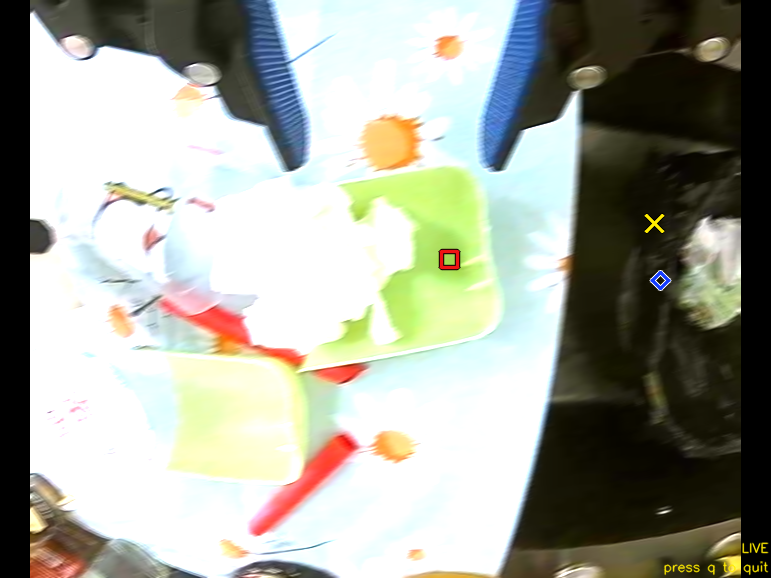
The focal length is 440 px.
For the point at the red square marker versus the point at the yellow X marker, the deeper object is the point at the yellow X marker.
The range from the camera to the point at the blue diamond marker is 23 centimetres.
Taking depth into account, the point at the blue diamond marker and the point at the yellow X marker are 4 centimetres apart.
